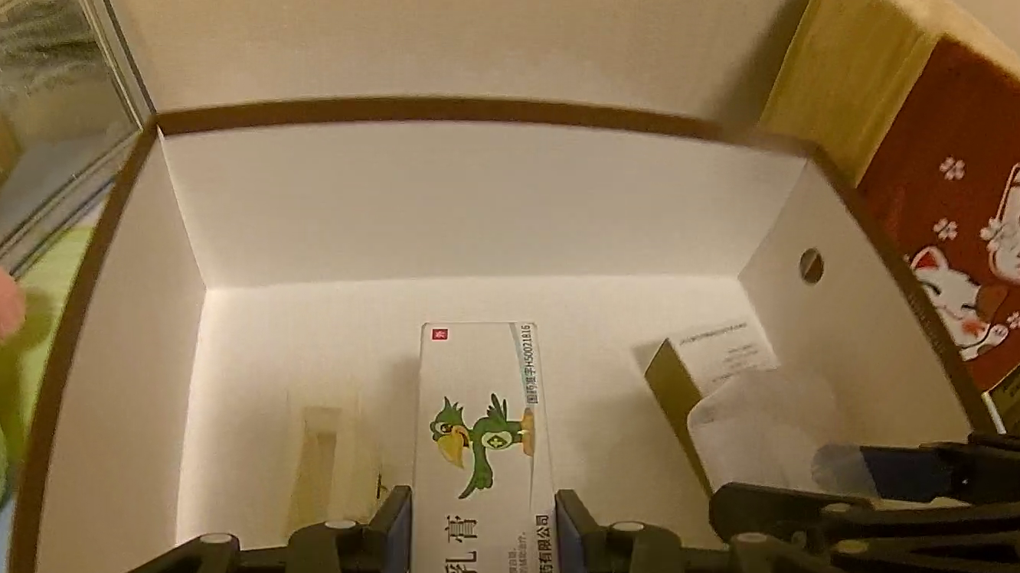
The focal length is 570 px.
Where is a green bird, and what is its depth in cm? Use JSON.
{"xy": [495, 433], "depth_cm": 15.7}
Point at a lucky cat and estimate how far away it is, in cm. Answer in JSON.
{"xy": [968, 305], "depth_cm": 27.6}
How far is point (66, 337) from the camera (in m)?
0.14
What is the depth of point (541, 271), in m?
0.33
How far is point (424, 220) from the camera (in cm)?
27.9
